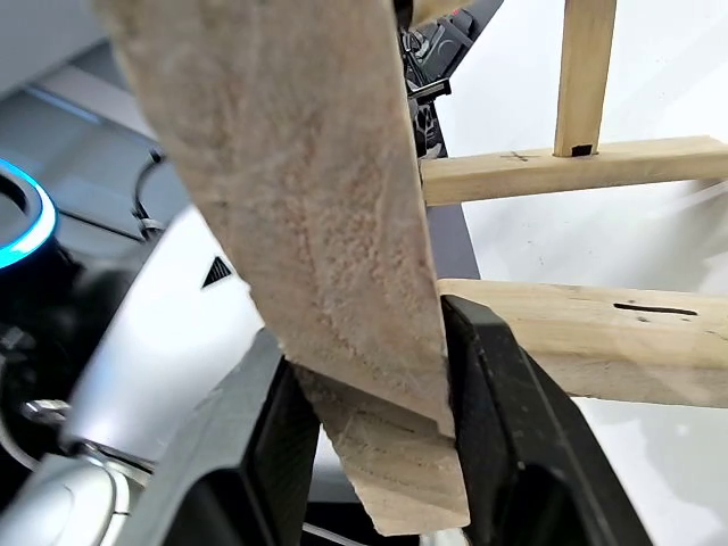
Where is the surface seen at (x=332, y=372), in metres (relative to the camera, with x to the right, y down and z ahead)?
(-0.009, 0.016, 0.067)

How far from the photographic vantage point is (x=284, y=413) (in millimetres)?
61

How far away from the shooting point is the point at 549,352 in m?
0.108

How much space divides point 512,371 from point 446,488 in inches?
2.08

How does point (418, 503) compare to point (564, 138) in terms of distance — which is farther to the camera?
point (564, 138)

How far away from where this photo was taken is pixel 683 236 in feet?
0.840

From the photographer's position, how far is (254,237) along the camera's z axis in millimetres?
57

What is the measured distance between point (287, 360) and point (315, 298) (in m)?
0.014

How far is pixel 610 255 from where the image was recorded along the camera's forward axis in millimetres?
302

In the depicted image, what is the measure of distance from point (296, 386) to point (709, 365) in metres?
0.125

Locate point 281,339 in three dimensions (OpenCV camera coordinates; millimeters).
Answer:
(-18, 9, 64)

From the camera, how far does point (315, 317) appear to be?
62mm

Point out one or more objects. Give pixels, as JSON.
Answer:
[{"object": "leg", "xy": [586, 67]}]

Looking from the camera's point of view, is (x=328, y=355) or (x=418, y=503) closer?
(x=328, y=355)

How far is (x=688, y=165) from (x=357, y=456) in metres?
0.273

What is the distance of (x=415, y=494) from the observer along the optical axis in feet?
0.311

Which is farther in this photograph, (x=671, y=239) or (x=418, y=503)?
(x=671, y=239)

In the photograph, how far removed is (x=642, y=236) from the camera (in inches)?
11.16
